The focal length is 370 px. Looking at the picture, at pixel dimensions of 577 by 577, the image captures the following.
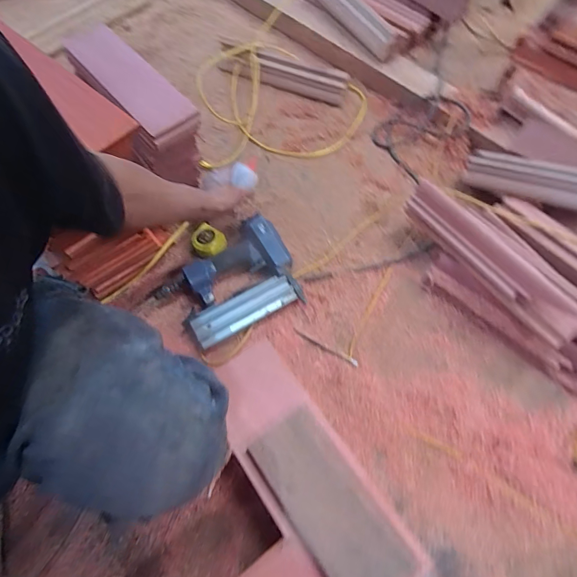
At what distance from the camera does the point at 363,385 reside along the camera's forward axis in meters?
0.662

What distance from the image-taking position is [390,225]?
85.1 cm

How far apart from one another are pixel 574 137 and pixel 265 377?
88.5cm

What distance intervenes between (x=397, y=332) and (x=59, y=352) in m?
0.575

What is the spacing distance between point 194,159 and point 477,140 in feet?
2.243

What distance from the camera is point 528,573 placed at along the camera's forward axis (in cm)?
56.1

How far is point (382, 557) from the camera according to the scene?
44.9cm

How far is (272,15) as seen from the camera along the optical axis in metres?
1.133

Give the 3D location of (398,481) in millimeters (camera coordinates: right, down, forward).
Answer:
(179, 313, 604)

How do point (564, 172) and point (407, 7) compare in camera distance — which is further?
point (407, 7)

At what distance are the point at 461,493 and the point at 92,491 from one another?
0.559 m

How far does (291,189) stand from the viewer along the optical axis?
88.2 centimetres

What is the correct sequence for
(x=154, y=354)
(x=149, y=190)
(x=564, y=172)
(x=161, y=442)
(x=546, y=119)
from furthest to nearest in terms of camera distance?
(x=546, y=119), (x=564, y=172), (x=149, y=190), (x=154, y=354), (x=161, y=442)

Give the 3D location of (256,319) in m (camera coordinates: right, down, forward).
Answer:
(-0.061, 0.059, 0.702)

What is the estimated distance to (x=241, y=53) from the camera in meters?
1.024

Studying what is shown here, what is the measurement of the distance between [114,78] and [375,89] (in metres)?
0.661

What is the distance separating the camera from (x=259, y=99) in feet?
3.297

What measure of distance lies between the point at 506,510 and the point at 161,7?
1591mm

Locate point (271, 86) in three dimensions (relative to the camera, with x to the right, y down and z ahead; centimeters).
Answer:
(-4.8, -55.4, 102.1)

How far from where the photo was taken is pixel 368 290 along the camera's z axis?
0.759m

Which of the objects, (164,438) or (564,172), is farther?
(564,172)

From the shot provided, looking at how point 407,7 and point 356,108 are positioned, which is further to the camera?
point 407,7

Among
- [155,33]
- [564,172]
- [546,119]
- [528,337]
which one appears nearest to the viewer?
[528,337]
